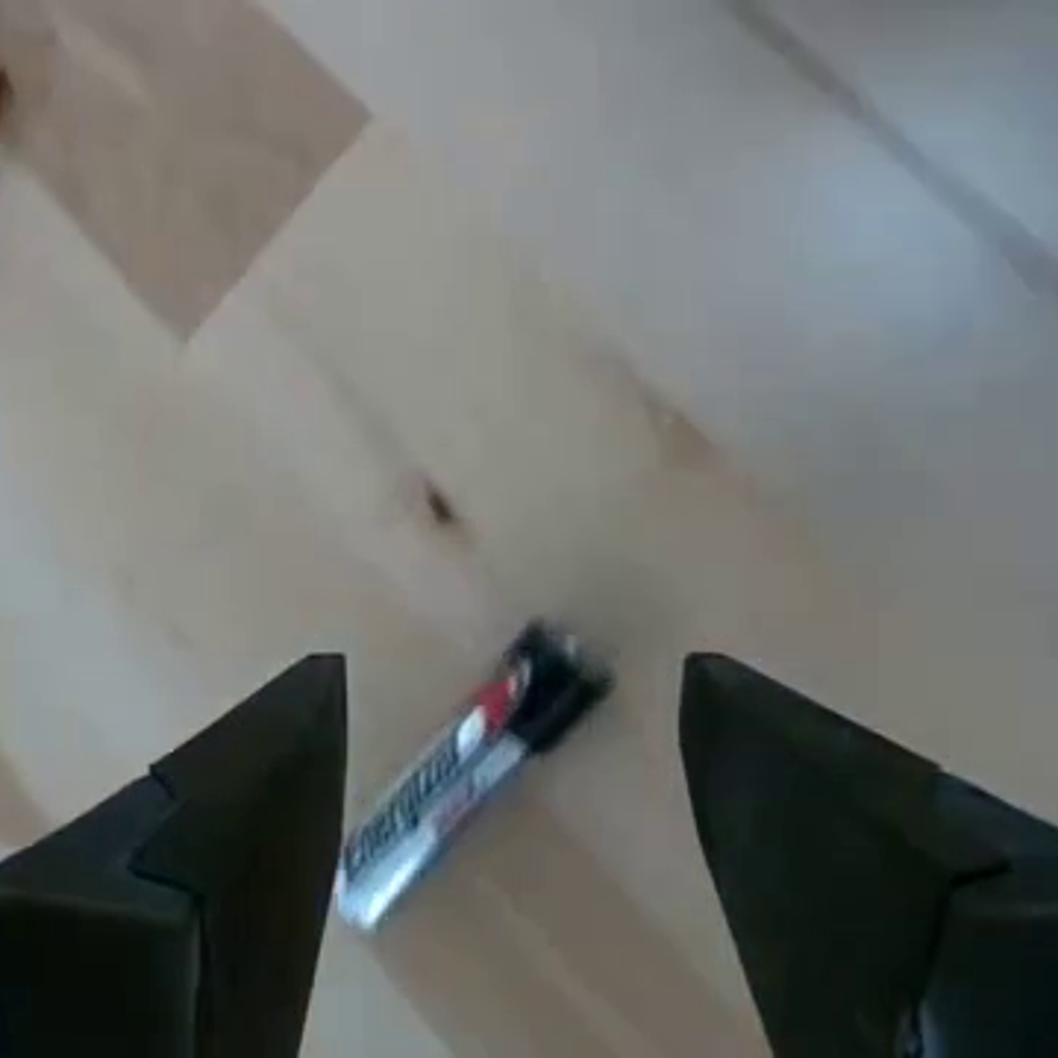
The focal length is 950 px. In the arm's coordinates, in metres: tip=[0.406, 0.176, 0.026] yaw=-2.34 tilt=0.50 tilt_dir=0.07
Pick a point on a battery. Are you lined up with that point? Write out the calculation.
Battery: pixel (548, 680)
Where the gripper would land: (556, 665)
Offset right in the picture ≈ -0.001 m
Offset up in the picture ≈ -0.001 m
Picture right, in the arm's axes = (cos(yaw), sin(yaw)) = (cos(-2.34), sin(-2.34)) = (-0.696, -0.718)
Picture up, in the arm's axes = (-sin(yaw), cos(yaw)) = (0.718, -0.696)
Move = offset right × picture right + offset up × picture up = -0.001 × (-0.696, -0.718) + (-0.001) × (0.718, -0.696) = (0.000, 0.001) m
Goal = tip + move = (0.406, 0.176) + (0.000, 0.001) = (0.406, 0.177) m
Length of the move = √(0.000² + 0.001²) = 0.001 m
Lined up (within 0.02 m)? 0.001 < 0.02, so yes
